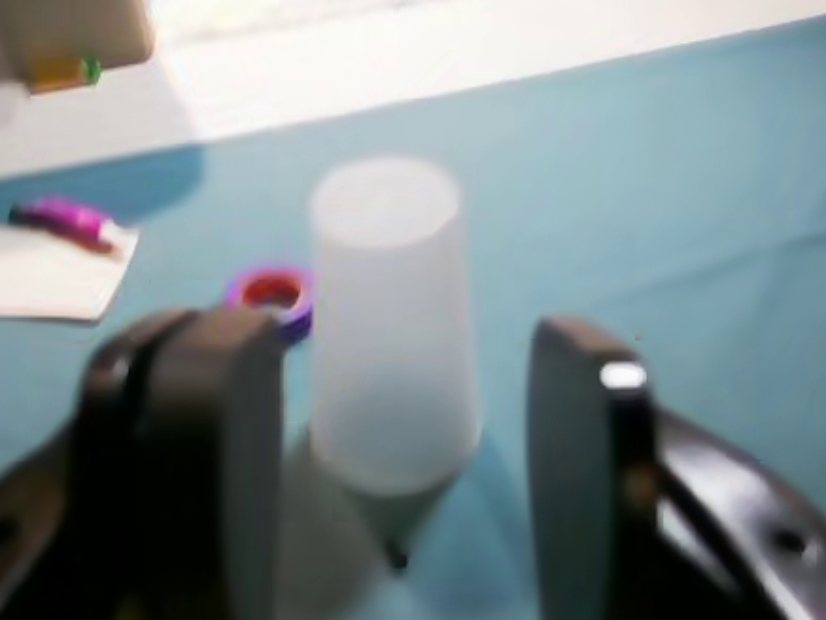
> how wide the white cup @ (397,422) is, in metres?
0.065 m
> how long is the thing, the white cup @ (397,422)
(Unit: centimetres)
14.9 cm
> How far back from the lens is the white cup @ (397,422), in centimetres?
45.0 cm
